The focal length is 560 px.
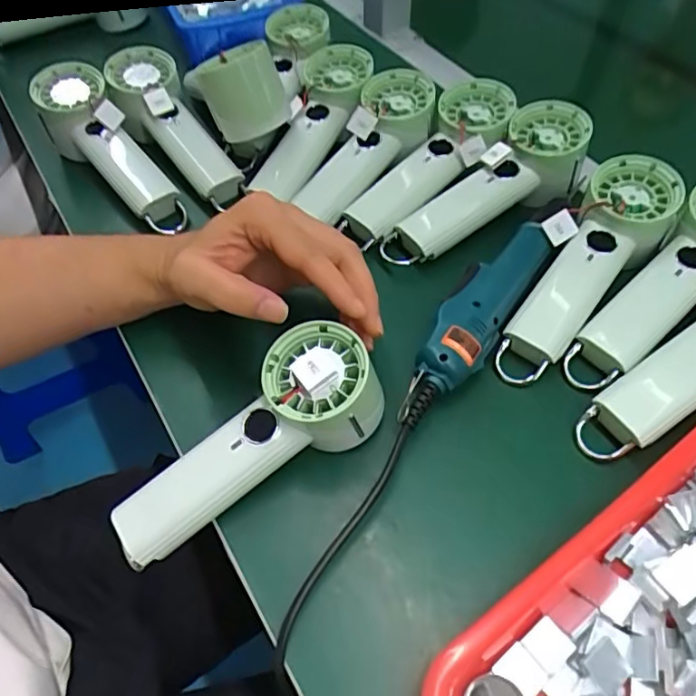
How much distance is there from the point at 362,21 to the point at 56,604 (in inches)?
25.69

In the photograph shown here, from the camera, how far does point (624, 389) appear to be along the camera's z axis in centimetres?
35.5

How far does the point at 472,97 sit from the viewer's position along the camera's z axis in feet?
1.553

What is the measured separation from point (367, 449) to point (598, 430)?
0.149 metres

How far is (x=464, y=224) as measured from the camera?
0.443m

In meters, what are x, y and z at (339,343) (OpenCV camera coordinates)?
(-0.005, -0.002, 0.332)

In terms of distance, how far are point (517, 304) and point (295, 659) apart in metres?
0.264

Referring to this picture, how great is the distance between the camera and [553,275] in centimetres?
39.9

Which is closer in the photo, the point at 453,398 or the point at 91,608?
the point at 453,398

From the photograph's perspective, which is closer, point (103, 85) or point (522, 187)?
point (522, 187)

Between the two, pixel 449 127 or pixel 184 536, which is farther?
pixel 449 127

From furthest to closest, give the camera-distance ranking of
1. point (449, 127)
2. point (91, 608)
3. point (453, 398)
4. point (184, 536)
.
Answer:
point (449, 127), point (91, 608), point (453, 398), point (184, 536)

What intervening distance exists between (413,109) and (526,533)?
13.80 inches

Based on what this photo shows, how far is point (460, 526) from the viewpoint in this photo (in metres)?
0.345

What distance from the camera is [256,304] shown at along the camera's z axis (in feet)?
1.068

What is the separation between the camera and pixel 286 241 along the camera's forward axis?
343 mm

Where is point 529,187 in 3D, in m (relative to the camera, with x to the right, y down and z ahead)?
(0.146, -0.130, 0.453)

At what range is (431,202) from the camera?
448 millimetres

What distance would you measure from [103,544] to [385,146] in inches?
15.85

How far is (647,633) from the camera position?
0.939 ft

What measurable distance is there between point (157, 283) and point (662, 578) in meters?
0.350

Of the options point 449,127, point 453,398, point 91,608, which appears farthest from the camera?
point 449,127

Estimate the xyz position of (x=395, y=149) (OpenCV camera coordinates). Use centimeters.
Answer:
(4.1, -17.1, 48.7)
